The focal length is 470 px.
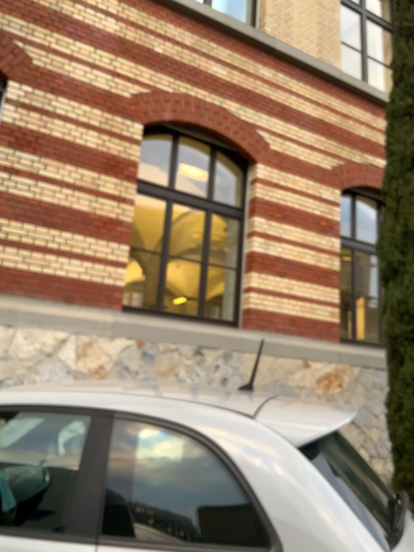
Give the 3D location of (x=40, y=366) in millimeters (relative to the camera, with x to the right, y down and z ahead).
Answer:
(-1610, 940, 4555)

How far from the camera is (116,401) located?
1.61 metres

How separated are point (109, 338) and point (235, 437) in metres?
3.69

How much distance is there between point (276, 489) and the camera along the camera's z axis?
1.35m

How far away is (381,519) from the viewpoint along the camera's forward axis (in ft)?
4.99

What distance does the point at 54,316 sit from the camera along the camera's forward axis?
4.74 meters

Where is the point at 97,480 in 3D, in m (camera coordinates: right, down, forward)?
(-0.34, 0.66, 1.46)

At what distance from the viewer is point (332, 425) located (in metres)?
1.53

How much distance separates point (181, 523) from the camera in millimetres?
2168

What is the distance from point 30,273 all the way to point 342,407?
388 centimetres

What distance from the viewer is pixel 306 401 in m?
1.68

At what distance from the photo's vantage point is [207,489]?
2.13 meters

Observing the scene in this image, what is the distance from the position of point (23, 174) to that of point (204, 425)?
4.26m

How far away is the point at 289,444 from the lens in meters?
1.45

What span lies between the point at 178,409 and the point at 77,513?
0.43 metres

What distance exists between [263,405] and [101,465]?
0.57 meters

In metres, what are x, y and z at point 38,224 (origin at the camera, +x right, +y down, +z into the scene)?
(-1.76, -0.48, 4.93)
